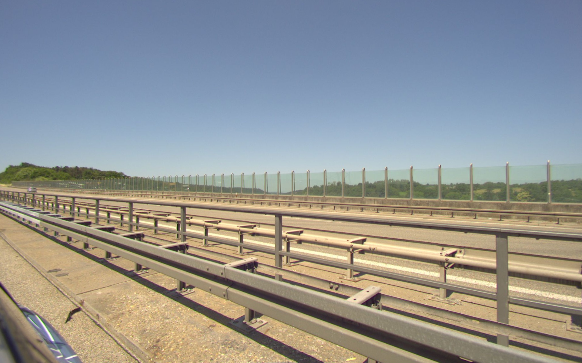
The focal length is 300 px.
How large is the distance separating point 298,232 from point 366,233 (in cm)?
269

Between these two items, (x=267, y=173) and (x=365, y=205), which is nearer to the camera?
(x=365, y=205)

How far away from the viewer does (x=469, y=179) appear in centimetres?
2038

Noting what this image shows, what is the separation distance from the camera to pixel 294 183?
3084cm

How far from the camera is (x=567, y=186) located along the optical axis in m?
17.3

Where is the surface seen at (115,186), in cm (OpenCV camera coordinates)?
(-3621, 116, 6401)

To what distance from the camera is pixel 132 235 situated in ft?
29.3

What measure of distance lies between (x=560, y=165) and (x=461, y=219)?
5984 mm

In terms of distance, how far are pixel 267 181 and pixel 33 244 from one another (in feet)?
86.9

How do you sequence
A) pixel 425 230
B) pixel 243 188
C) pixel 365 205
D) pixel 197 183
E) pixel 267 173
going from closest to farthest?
1. pixel 425 230
2. pixel 365 205
3. pixel 267 173
4. pixel 243 188
5. pixel 197 183

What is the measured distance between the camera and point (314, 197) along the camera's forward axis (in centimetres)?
2904

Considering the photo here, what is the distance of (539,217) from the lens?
55.9 feet

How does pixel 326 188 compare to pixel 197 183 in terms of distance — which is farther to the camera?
pixel 197 183

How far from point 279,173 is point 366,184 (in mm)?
10162

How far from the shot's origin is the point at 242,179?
36128 millimetres

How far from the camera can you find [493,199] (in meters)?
19.7

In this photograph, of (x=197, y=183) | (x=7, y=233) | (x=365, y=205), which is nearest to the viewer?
(x=7, y=233)

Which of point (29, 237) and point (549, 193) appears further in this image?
point (549, 193)

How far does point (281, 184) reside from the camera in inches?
1269

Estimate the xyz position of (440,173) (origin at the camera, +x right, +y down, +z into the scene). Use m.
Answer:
(11.12, -0.52, 21.81)

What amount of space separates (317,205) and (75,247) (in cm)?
2161

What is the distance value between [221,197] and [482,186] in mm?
28381

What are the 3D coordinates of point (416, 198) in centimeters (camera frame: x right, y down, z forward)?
(977, 130, 2280)
